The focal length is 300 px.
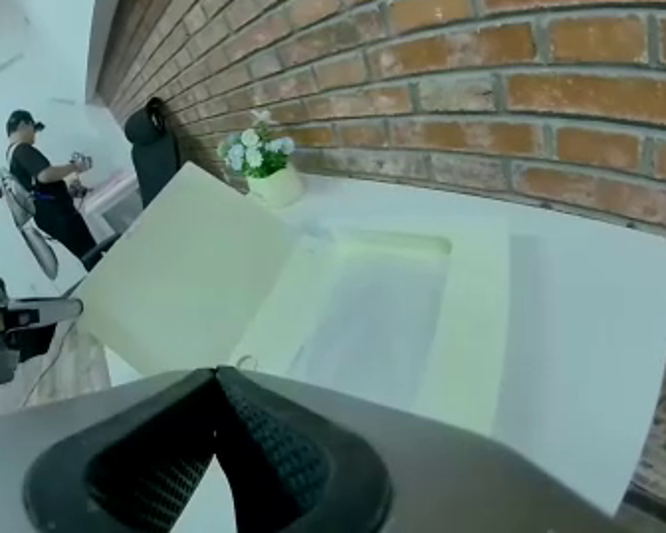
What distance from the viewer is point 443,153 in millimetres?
468

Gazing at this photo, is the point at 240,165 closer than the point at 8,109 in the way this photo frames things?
Yes

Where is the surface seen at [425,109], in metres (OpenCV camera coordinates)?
(0.148, -0.223, 0.430)

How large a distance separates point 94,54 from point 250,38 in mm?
1002

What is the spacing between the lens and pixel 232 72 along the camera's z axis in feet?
2.014

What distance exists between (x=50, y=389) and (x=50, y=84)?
241.3 cm

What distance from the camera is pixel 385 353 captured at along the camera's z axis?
34.7 centimetres

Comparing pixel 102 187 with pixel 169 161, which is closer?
pixel 169 161

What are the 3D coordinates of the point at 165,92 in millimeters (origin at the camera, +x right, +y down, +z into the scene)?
(-613, -688, 917)

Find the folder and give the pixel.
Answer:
[232,272]

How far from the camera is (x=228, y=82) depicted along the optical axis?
0.649 m

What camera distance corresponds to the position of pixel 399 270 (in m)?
0.427

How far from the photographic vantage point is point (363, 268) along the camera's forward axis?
450 mm

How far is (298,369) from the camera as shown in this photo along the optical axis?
0.358 meters

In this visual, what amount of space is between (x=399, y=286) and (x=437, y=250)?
0.243ft

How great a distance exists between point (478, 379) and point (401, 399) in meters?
0.076

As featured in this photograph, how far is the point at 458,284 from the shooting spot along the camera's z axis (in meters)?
0.382

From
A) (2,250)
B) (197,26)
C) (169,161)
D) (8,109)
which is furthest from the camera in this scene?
(2,250)
